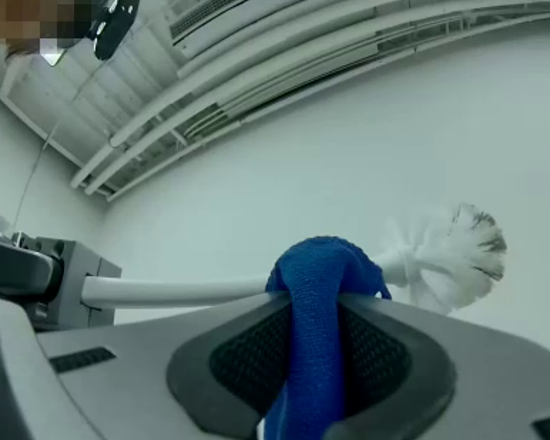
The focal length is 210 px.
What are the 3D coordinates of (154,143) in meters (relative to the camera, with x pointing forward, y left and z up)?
(2.086, 1.284, 0.756)

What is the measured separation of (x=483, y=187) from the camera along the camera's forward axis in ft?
1.992

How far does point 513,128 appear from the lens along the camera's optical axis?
0.574 meters

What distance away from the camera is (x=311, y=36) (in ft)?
3.458

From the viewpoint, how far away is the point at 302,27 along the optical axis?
94.4 centimetres

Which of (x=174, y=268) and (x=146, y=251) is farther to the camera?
(x=146, y=251)

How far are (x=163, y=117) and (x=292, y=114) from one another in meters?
1.030

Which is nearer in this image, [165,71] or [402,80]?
[402,80]

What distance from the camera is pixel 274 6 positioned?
94.3 cm

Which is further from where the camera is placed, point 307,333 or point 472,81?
point 472,81

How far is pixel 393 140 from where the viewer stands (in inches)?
35.81

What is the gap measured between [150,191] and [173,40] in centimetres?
129.1

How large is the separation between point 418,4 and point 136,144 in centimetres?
252.2

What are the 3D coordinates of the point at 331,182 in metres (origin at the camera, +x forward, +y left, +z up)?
(0.999, -0.269, 0.177)

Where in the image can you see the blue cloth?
(308, 400)

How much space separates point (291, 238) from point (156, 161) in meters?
1.902

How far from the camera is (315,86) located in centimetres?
125.5

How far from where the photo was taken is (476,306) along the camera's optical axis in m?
0.507

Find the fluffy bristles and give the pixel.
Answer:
(458,249)
